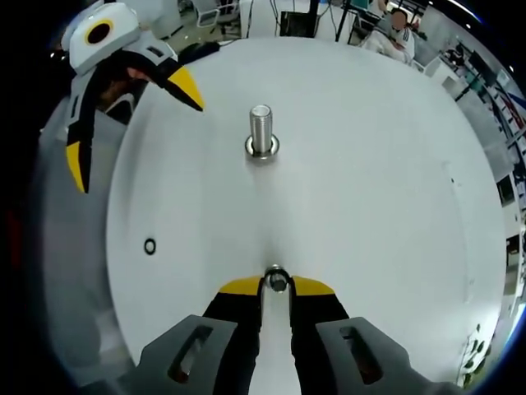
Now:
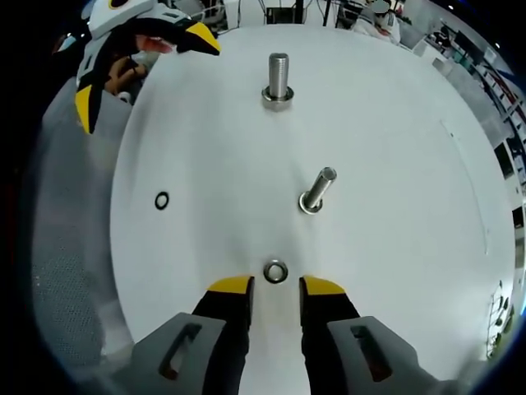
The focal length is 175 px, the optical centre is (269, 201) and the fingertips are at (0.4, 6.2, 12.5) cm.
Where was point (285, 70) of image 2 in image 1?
[269, 125]
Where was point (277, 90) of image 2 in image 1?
[260, 146]
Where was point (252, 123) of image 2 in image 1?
[233, 178]
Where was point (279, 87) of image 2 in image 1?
[262, 143]
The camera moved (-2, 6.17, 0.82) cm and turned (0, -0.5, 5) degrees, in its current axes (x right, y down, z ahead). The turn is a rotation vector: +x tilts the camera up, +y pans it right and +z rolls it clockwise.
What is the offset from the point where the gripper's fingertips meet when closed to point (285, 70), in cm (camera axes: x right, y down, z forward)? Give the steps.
Match in image 1: (269, 125)
Lens distortion: too large to triangulate
Depth by eye ≈ 13.2 cm
Right of the camera ≈ 1.5 cm
Down from the camera ≈ -12.5 cm
From the fingertips = (right, down, depth) − fingertips = (1.5, -12.5, 13.2) − (0.4, 6.2, 12.5) = (1.1, -18.7, 0.7) cm
Is that point where the fingertips would close? no
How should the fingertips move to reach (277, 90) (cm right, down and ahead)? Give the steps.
Match in image 1: (260, 146)
Lens distortion: too large to triangulate
Depth by eye ≈ 15.5 cm
Right of the camera ≈ 0.8 cm
Down from the camera ≈ -11.4 cm
From the fingertips = (right, down, depth) − fingertips = (0.8, -11.4, 15.5) − (0.4, 6.2, 12.5) = (0.4, -17.6, 3.0) cm
Is that point where the fingertips would close? no
